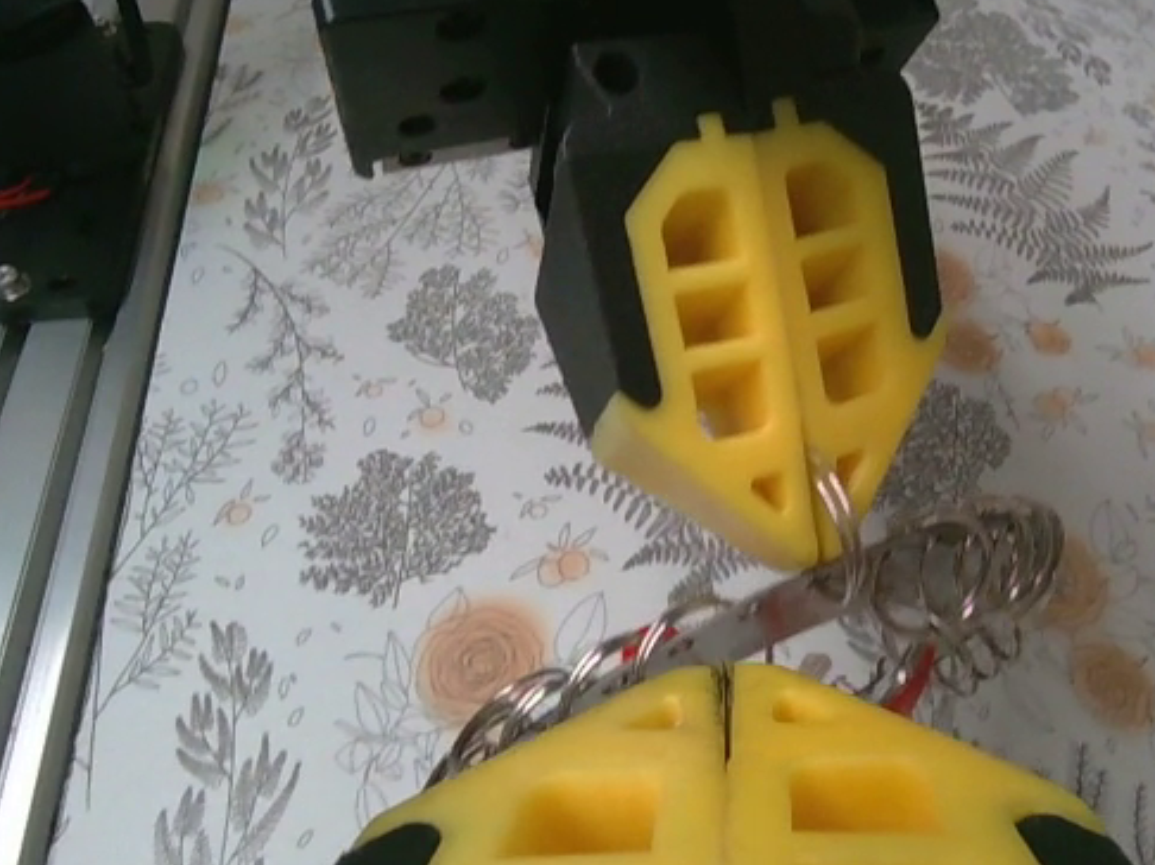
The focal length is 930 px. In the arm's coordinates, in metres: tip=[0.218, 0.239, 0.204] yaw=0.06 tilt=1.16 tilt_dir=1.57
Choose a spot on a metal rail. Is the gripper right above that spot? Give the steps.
Metal rail: pixel (43, 409)
Spot straight below the gripper: below the image
Offset right in the image ≈ -0.218 m
Offset up in the image ≈ 0.172 m
Image right, in the arm's axes = (cos(yaw), sin(yaw)) = (cos(0.06), sin(0.06)) = (0.998, 0.060)
Image up, in the arm's axes = (-sin(yaw), cos(yaw)) = (-0.060, 0.998)
Move = offset right × image right + offset up × image up = -0.218 × (0.998, 0.060) + 0.172 × (-0.060, 0.998) = (-0.228, 0.159) m
Goal = tip + move = (0.218, 0.239) + (-0.228, 0.159) = (-0.010, 0.398) m
Length of the move = √((-0.228)² + 0.159²) = 0.278 m
Lined up (within 0.02 m)? 0.278 ≥ 0.02, so no
